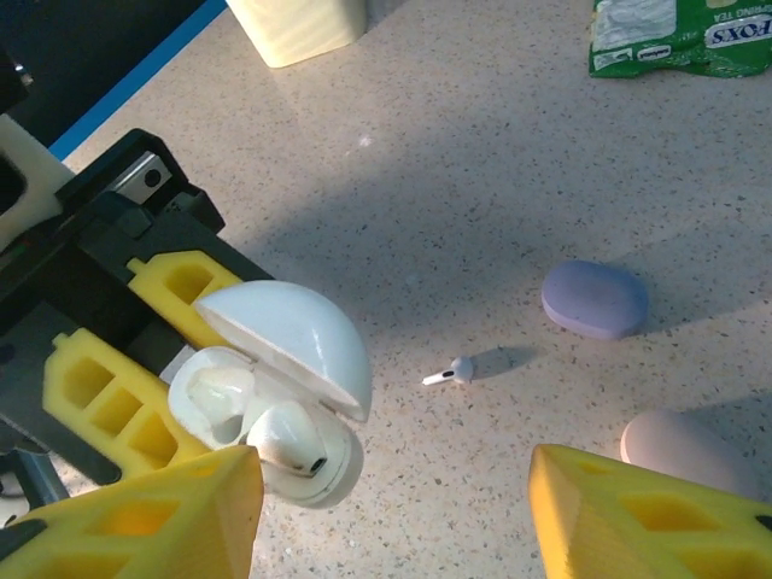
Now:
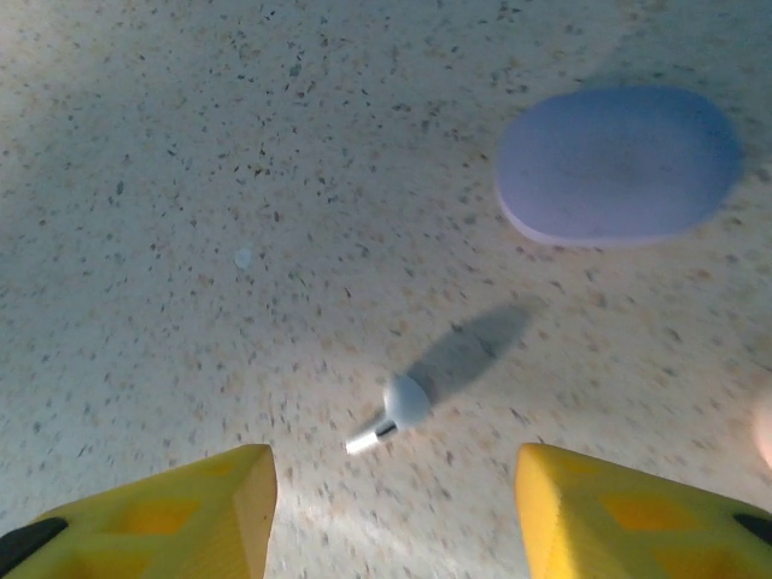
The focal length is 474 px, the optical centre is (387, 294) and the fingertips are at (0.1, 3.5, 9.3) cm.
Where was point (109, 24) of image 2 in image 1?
[393, 158]
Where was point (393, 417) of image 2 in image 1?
[454, 370]
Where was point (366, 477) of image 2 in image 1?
[424, 401]
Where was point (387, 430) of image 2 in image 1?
[449, 373]
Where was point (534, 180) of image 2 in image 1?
[558, 288]
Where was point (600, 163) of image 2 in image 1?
[587, 291]
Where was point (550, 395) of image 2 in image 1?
[532, 394]
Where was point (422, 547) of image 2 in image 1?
[438, 445]
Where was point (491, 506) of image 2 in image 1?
[481, 437]
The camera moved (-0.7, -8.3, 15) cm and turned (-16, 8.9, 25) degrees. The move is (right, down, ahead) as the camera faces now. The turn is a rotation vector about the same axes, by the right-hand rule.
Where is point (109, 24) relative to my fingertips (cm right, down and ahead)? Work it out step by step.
Same point in image 1: (393, 158)
Lens distortion: small
With the camera's turn undone = (393, 158) rotated by (16, -8.9, -25) degrees = (218, 27)
Parallax in x = 218 - 109 = 109 px
Pixels from centre = 218 - 387 = -169 px
Depth = (focal length * move right - pixels from centre * move ahead) / parallax = (474 * (-0.7) - (-169) * 15) / 109 = (-331.8 - (-2535)) / 109 = 2203.2 / 109 = 20.2 cm
Right of the camera: about -12.0 cm
Down from the camera: about -11.6 cm
Offset = (right, down, depth) - fingertips = (-12.0, -11.6, 20.2) - (0.1, 3.5, 9.3) = (-12.1, -15.1, 10.9) cm
If I closed now, would that point be between the fingertips? no
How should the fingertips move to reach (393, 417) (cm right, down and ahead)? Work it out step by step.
Same point in image 1: (454, 370)
Lens distortion: small
With the camera's turn undone = (454, 370) rotated by (16, -8.9, -25) degrees = (379, 221)
Parallax in y = 221 - 417 = -196 px
Pixels from centre = 221 - 294 = -73 px
Depth = (focal length * move down - pixels from centre * move ahead) / parallax = (474 * (-8.3) - (-73) * 15) / (-196) = (-3934.2 - (-1095)) / (-196) = -2839.2 / (-196) = 14.5 cm
Right of the camera = (x - centre x) * depth / focal length = (393 - 387) * 14.5 / 474 = 0.2 cm
Down from the camera = (y - centre y) * depth / focal length = (417 - 294) * 14.5 / 474 = 3.8 cm
Offset = (right, down, depth) - fingertips = (0.2, 3.8, 14.5) - (0.1, 3.5, 9.3) = (0.1, 0.3, 5.2) cm
If I closed now, would that point be between the fingertips? no
